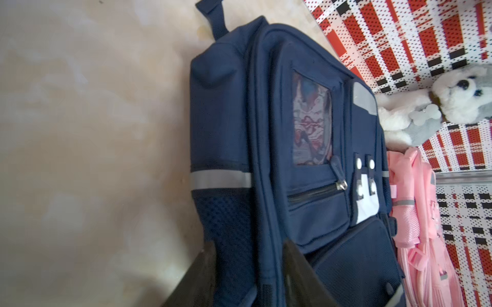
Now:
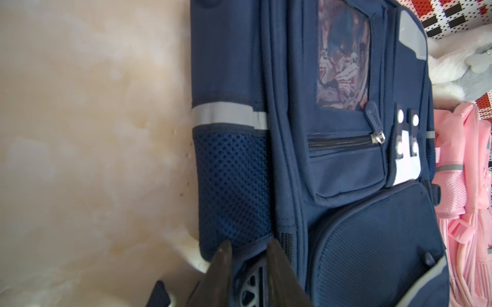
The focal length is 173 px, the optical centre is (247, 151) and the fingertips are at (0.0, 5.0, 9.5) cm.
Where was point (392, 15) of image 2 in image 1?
[348, 86]
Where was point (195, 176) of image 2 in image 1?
[198, 219]
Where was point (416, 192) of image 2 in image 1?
[376, 227]
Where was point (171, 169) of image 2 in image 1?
[178, 214]
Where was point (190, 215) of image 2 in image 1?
[191, 255]
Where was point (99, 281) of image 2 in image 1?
out of view
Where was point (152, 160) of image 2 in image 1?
[163, 207]
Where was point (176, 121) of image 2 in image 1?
[185, 171]
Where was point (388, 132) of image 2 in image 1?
[350, 178]
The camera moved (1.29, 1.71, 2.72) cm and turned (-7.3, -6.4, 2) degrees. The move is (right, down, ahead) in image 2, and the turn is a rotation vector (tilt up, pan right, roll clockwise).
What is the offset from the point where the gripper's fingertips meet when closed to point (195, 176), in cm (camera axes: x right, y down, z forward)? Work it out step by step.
Match in image 1: (198, 219)
Lens distortion: small
Corrected for the turn = (198, 219) rotated by (7.3, 6.4, -2) degrees = (222, 195)
Shift in x = 222 - 195 = 27 px
Pixels from centre = 222 - 247 = -25 px
Depth = (focal length · move right - pixels from centre · move ahead) / shift = (173 · 1.29 - (-25) · 2.72) / 27 = (223.17 - (-68)) / 27 = 291.17 / 27 = 10.8 cm
Right of the camera = (x - centre x) · depth / focal length = (195 - 247) · 10.8 / 173 = -3.2 cm
Down from the camera = (y - centre y) · depth / focal length = (176 - 151) · 10.8 / 173 = 1.6 cm
Offset = (right, down, depth) - fingertips = (-3.2, 1.6, 10.8) - (0.0, 5.0, 9.5) = (-3.2, -3.4, 1.3) cm
Between the fingers? no
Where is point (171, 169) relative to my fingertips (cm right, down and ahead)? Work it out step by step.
Match in image 1: (178, 214)
Lens distortion: small
Corrected for the turn = (178, 214) rotated by (7.3, 6.4, -2) degrees = (203, 190)
Shift in x = 203 - 171 = 32 px
Pixels from centre = 203 - 247 = -44 px
Depth = (focal length · move right - pixels from centre · move ahead) / shift = (173 · 1.29 - (-44) · 2.72) / 32 = (223.17 - (-119.68)) / 32 = 342.85 / 32 = 10.7 cm
Right of the camera = (x - centre x) · depth / focal length = (171 - 247) · 10.7 / 173 = -4.7 cm
Down from the camera = (y - centre y) · depth / focal length = (169 - 151) · 10.7 / 173 = 1.1 cm
Offset = (right, down, depth) - fingertips = (-4.7, 1.1, 10.7) - (0.0, 5.0, 9.5) = (-4.7, -3.9, 1.2) cm
Between the fingers? no
